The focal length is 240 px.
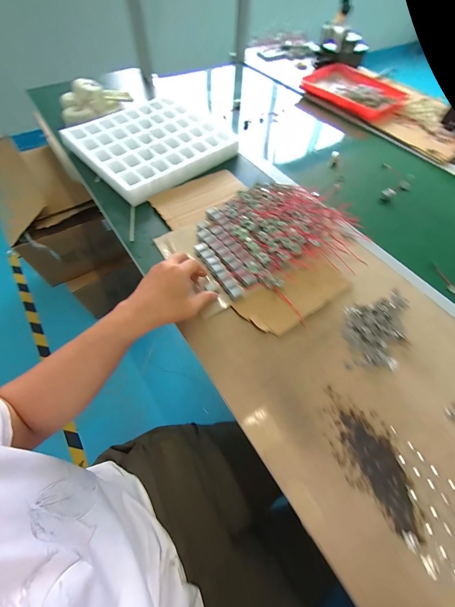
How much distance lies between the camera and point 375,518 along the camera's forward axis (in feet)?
0.92

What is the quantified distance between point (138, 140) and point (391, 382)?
743 mm

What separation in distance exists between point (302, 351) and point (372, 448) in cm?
14.9

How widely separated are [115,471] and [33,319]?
1263 millimetres

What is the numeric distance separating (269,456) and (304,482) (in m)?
0.05

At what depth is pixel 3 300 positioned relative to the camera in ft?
4.78

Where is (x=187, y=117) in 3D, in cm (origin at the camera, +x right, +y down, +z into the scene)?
(-10.5, -49.0, 63.5)

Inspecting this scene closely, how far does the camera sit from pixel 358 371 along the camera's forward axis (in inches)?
14.43

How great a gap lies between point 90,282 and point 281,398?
1068 mm

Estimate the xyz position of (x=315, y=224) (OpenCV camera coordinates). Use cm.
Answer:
(17.5, -15.7, 48.1)

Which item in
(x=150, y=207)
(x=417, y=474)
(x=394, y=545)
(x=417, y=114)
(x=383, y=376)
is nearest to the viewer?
(x=394, y=545)

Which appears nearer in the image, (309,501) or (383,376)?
(309,501)

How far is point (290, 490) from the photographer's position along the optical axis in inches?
11.68

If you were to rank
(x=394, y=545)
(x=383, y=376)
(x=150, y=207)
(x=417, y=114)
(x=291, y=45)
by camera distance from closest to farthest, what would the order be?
1. (x=394, y=545)
2. (x=383, y=376)
3. (x=150, y=207)
4. (x=417, y=114)
5. (x=291, y=45)

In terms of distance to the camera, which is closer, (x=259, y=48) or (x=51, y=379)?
(x=51, y=379)

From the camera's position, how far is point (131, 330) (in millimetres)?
338

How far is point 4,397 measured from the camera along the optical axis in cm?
32.6

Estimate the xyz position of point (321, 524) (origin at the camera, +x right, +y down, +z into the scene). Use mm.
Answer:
(109, 256, 279)

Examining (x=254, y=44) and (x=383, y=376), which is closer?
(x=383, y=376)

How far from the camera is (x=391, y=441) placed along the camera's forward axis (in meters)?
0.32

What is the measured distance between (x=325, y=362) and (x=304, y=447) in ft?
0.40

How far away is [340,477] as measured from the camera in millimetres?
302

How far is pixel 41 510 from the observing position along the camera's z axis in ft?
0.86
